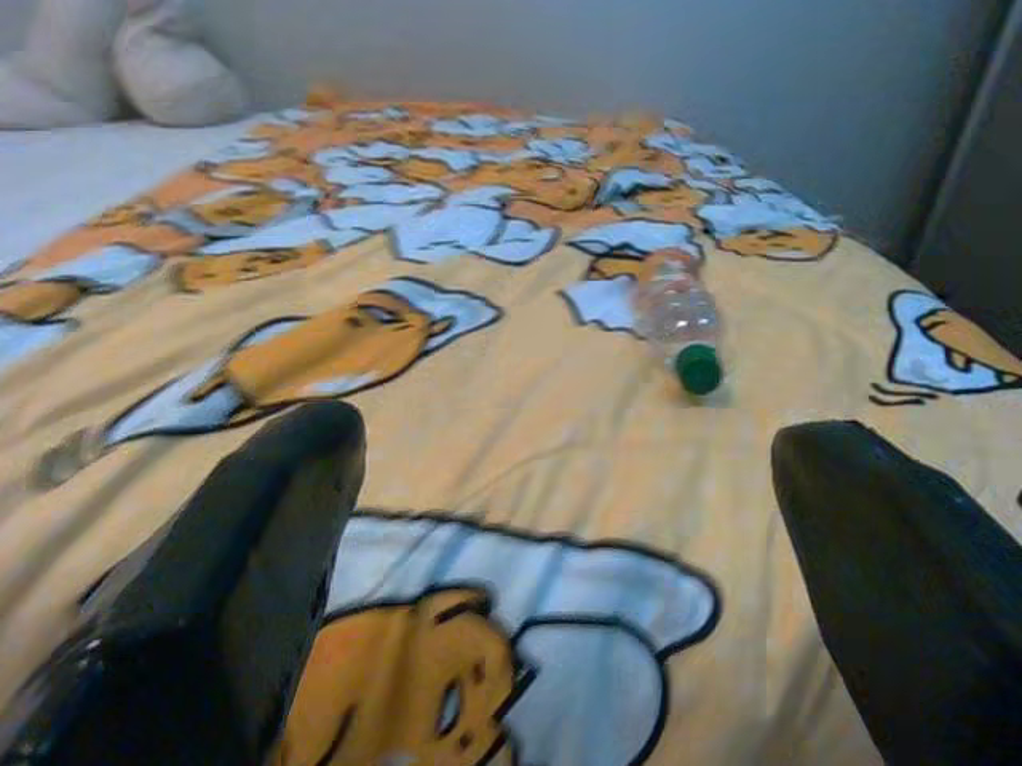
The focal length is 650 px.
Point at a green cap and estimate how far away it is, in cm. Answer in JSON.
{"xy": [697, 366], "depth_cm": 40.4}
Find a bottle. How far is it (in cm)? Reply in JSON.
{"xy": [676, 310], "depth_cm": 45.8}
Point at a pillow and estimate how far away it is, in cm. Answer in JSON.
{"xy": [150, 40], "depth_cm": 118.8}
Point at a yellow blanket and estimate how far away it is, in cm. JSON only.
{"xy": [566, 589], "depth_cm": 32.8}
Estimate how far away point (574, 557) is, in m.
0.335
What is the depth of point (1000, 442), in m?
0.396
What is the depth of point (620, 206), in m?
0.755
